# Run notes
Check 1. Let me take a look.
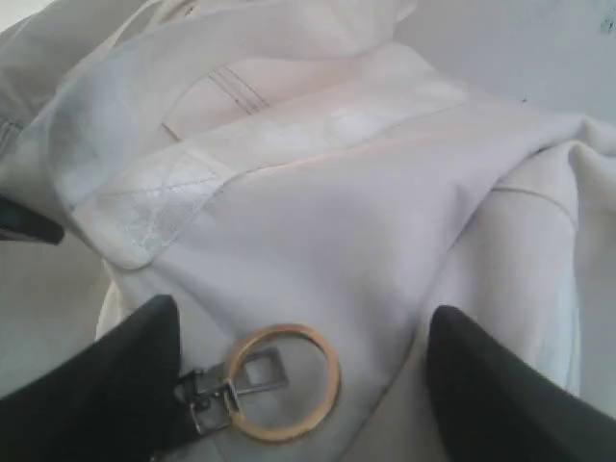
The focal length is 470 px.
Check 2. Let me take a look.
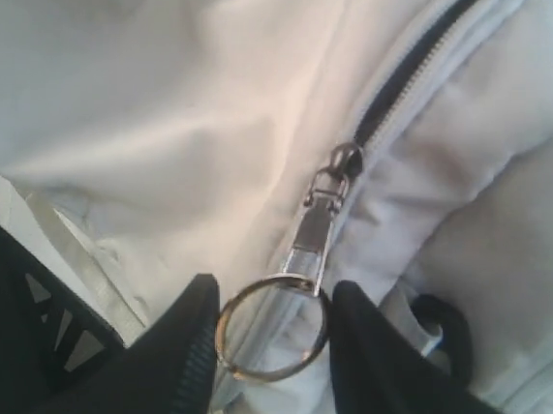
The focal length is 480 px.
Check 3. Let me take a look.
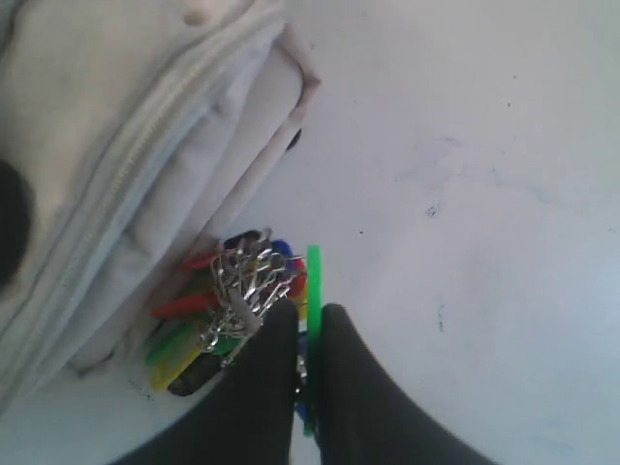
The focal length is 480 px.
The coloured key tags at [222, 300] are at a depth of 26.0 centimeters.
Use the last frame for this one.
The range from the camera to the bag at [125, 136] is 12.5 centimeters.
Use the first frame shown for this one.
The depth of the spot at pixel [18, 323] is 33.5 centimeters.
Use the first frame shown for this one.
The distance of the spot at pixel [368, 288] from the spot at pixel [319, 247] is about 1.9 centimeters.
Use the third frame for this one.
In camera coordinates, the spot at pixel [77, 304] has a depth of 13.9 centimeters.
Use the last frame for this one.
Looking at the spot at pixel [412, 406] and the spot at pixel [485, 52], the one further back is the spot at pixel [485, 52].
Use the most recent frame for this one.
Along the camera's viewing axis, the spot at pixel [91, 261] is 13.3 centimeters out.
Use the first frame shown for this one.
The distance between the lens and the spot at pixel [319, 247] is 13.8 centimeters.
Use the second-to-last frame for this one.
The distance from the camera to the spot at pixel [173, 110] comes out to 25.2 centimeters.
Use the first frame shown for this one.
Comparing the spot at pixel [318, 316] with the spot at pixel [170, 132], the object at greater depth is the spot at pixel [170, 132].
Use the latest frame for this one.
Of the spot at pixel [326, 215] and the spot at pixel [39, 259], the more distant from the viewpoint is the spot at pixel [326, 215].
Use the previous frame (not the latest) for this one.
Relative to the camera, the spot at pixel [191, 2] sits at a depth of 23.5 centimeters.
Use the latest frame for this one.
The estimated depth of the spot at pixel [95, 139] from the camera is 12.7 centimeters.
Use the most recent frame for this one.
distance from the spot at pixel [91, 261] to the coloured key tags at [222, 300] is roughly 13.2 centimeters
